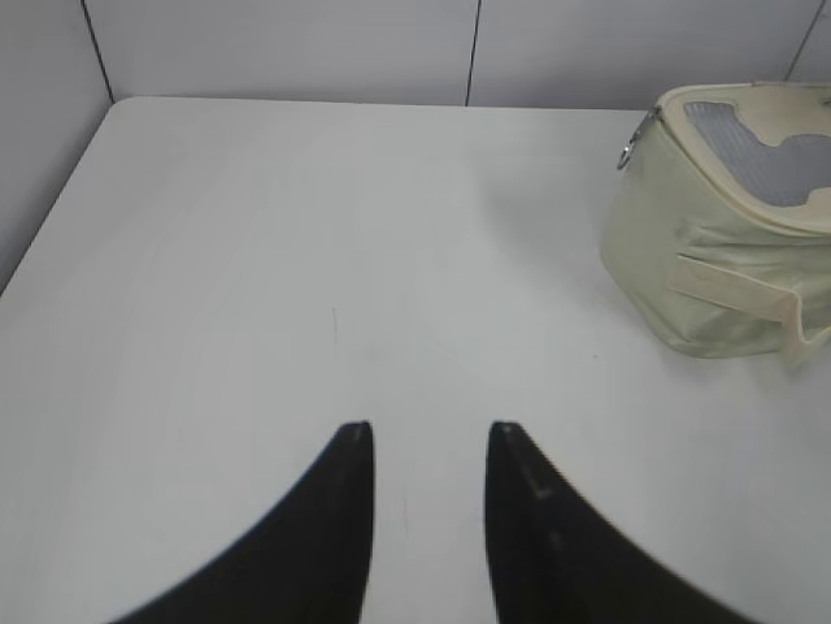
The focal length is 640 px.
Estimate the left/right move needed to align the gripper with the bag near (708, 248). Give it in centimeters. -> Right: 18.3 centimeters.
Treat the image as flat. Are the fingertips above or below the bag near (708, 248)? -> Below.
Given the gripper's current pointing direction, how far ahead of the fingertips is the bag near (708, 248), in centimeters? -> 29.7 centimeters.
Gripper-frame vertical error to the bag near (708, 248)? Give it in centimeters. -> Down: 4.7 centimeters.
